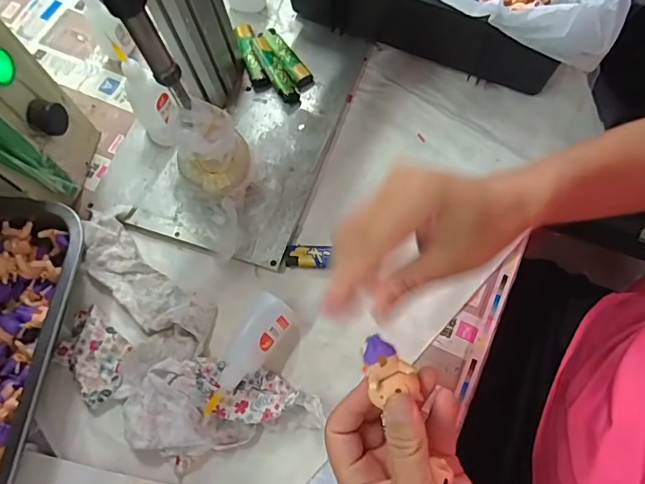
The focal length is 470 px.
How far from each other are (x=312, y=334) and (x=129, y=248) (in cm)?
18.8

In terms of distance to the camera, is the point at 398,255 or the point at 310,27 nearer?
the point at 398,255

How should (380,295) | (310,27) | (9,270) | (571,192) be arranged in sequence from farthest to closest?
(310,27)
(9,270)
(571,192)
(380,295)

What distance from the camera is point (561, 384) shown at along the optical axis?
42.7 centimetres

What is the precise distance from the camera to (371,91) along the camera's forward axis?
48.7 cm

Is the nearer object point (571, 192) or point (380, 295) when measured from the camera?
point (380, 295)

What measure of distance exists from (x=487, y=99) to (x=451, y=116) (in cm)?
4.1

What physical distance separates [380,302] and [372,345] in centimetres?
3.9

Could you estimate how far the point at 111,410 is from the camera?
15.30 inches

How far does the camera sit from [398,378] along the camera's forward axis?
10.96 inches

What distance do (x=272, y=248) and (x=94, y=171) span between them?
0.21 metres

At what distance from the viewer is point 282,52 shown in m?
0.49

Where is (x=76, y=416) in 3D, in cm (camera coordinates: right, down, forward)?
(-20.2, 14.4, 38.9)

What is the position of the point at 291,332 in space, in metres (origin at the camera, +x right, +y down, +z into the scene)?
(-0.027, 0.078, 0.407)

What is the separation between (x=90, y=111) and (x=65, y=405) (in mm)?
306

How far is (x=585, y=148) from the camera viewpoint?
0.34m

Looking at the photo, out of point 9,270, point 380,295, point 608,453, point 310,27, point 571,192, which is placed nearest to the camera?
point 380,295

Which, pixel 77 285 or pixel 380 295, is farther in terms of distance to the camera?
pixel 77 285

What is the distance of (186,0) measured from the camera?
0.38m

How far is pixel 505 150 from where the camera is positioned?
445 millimetres

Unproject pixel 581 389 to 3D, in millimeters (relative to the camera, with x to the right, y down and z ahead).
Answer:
(218, 124, 397)

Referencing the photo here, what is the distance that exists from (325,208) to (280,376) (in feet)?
0.52

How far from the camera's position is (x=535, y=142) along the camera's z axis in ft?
1.48
